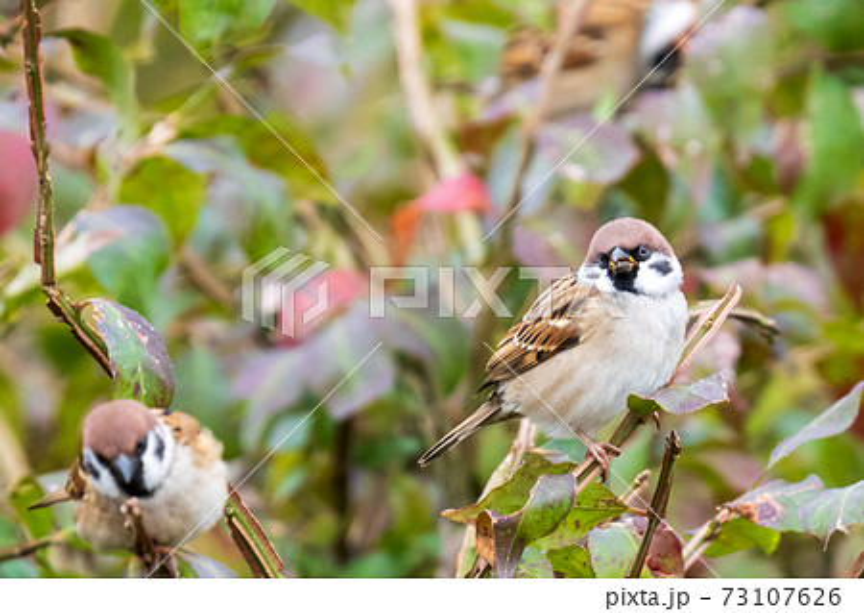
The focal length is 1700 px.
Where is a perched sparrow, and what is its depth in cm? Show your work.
Location: (588, 341)
Edge pixels: (425, 464), (672, 252)
Span in pixels = sqrt((672 - 425)^2 + (464 - 252)^2) = 326 px
True span ≈ 12.0 cm
Depth = focal length * true span / span in pixels = 1700 * 12.0 / 326 = 62.6 cm
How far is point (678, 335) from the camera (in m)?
0.598
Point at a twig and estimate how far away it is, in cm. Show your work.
Location: (657, 502)
Edge pixels: (634, 577), (676, 433)
Span in pixels = sqrt((676 - 634)^2 + (577 - 433)^2) = 150 px
True span ≈ 5.2 cm
Depth = focal length * true span / span in pixels = 1700 * 5.2 / 150 = 58.9 cm
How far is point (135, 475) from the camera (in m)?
0.609
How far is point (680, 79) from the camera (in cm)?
97.4
